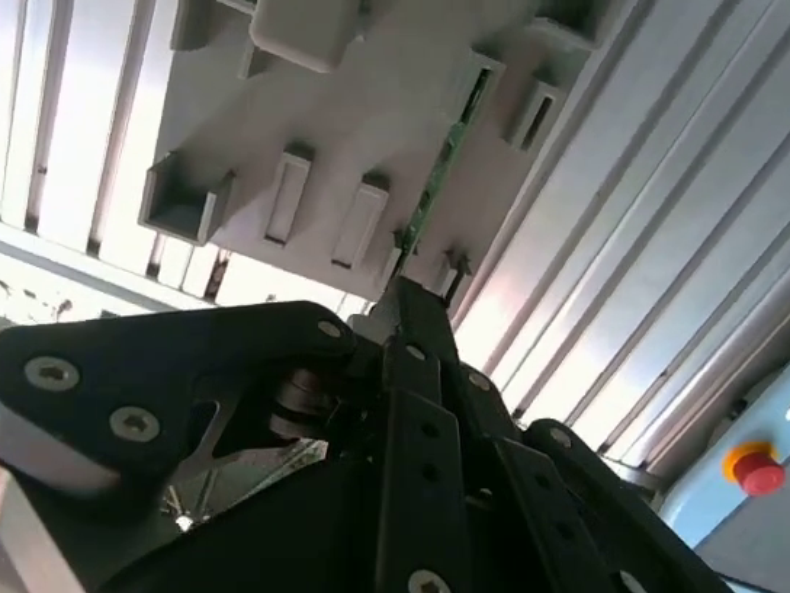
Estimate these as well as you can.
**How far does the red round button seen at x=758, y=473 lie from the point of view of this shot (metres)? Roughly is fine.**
0.38 metres or so.

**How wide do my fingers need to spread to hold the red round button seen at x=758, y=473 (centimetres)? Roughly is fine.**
I'd put it at 3 centimetres.

